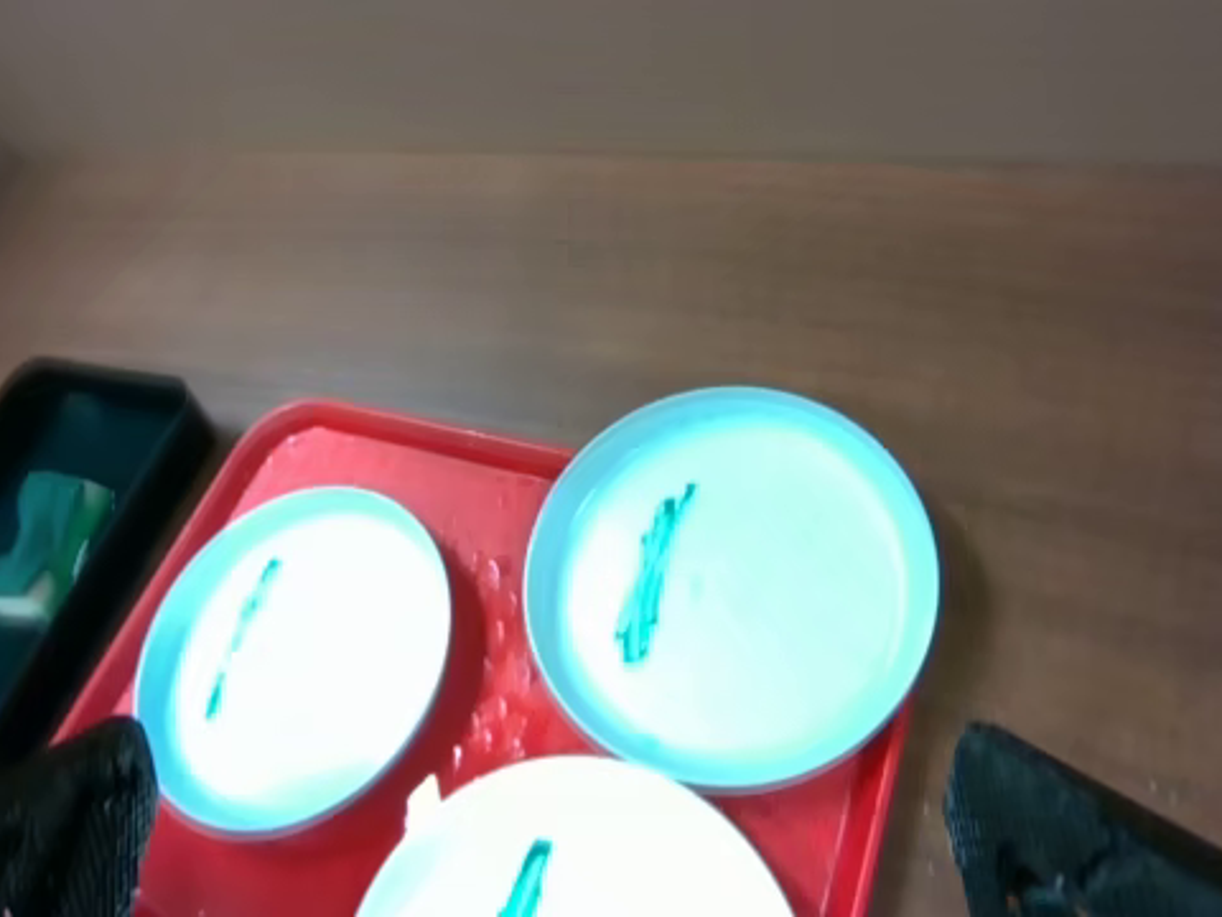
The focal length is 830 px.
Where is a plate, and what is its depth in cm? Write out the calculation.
Location: (729, 571)
Edges: (543, 512), (923, 659)
Size in pixels = sqrt((923 - 543)**2 + (659 - 512)**2) = 407 px
Actual size ~ 18.3 cm
Depth = focal length * actual size / size in pixels = 830 * 18.3 / 407 = 37.3 cm
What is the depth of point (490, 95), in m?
0.593
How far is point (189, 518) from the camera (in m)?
0.525
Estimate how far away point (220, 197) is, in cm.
72.3
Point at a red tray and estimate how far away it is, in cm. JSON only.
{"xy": [469, 480], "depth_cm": 47.7}
